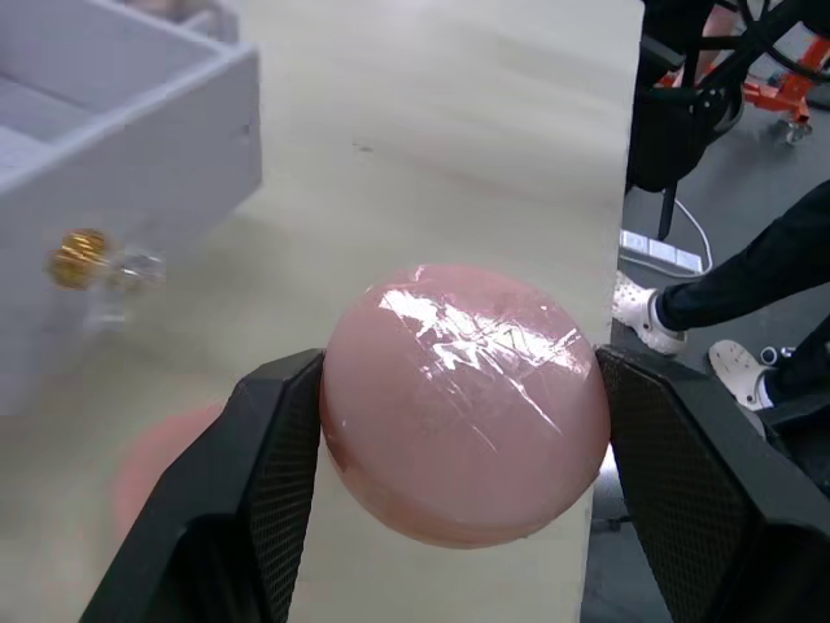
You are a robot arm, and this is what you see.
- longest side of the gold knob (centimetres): 1.5
